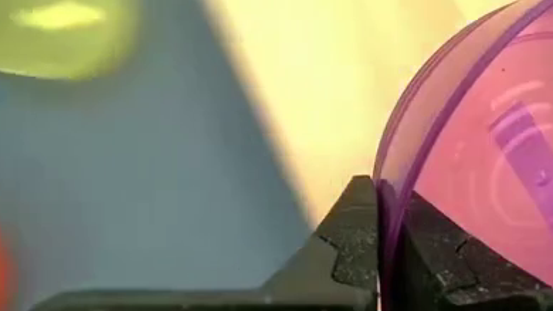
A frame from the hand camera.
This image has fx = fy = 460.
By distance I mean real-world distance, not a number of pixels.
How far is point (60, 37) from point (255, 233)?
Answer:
approximately 8.6 in
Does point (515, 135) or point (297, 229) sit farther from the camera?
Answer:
point (297, 229)
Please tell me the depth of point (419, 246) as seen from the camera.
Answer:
approximately 2.7 in
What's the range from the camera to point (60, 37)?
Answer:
approximately 14.8 in
